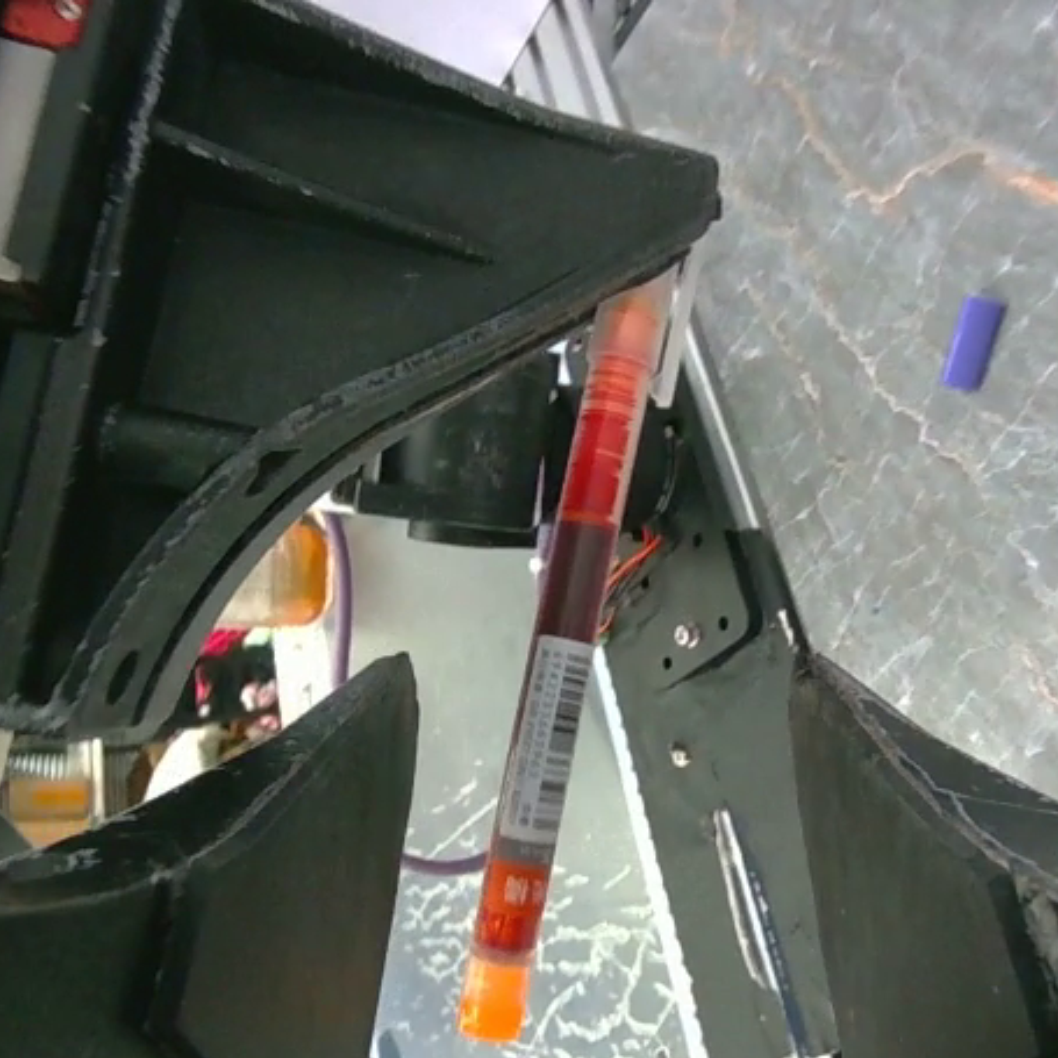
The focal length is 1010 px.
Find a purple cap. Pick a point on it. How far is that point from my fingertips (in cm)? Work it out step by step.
Where the fingertips would meet: at (602, 675), depth ≈ 15.0 cm
Purple cap: at (984, 308), depth ≈ 32.9 cm
Forward = object depth − fingertip depth = 32.9 − 15.0 = 17.9 cm
Right of the fingertips ≈ 12.4 cm
Down from the fingertips ≈ -10.0 cm
Distance = √(forward² + right² + down²) = √(17.9² + 12.4² + (-10.0)²) = 24.0 cm
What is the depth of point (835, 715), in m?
0.118
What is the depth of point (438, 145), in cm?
14.6
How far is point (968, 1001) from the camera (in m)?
0.074
